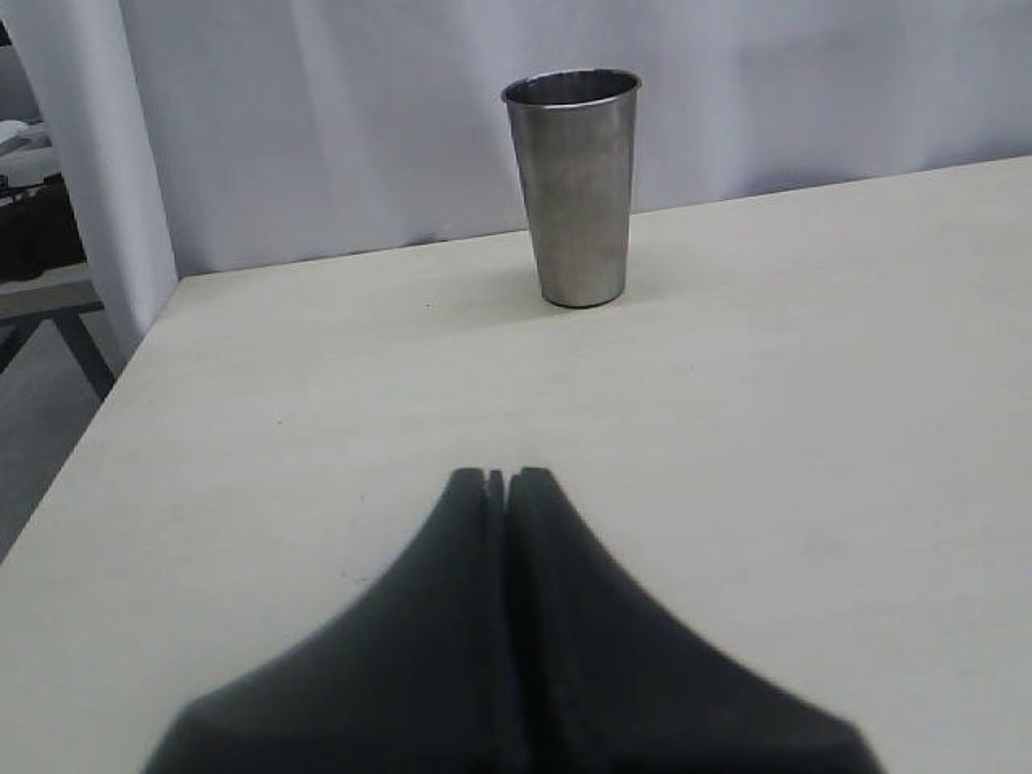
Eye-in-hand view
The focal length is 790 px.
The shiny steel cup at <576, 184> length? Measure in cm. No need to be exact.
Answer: approx. 17 centimetres
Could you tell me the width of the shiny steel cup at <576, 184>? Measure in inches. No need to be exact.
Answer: approx. 3 inches
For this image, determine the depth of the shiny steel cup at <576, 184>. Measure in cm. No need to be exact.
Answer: approx. 50 centimetres
